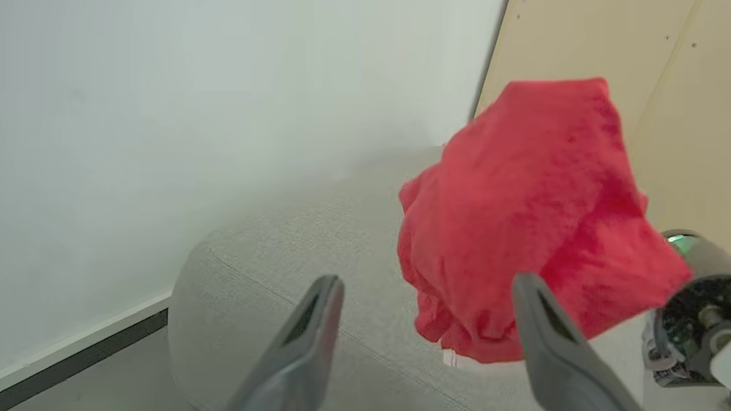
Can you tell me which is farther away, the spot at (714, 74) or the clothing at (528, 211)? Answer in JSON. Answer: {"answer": "spot at (714, 74)"}
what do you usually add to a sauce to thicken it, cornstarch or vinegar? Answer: cornstarch
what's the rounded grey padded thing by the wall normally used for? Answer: sitting on
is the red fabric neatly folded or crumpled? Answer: crumpled
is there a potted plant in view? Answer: no, there isn't
